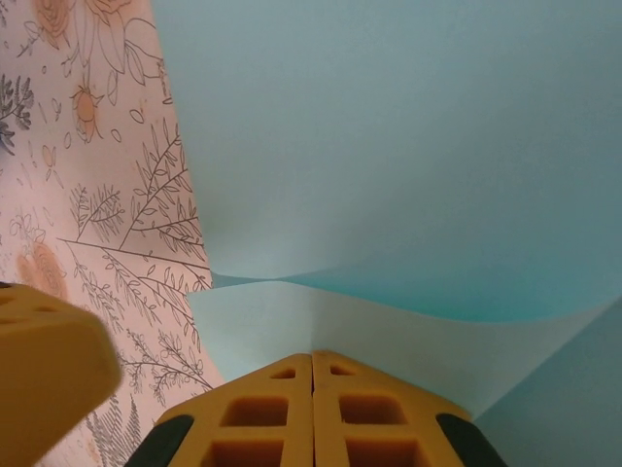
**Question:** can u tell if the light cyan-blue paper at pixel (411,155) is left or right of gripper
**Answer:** right

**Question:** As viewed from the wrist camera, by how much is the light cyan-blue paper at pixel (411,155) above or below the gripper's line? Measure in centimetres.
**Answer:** up: 5.5

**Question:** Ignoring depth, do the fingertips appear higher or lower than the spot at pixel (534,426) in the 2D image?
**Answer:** higher

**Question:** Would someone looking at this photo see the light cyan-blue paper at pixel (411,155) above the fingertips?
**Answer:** yes

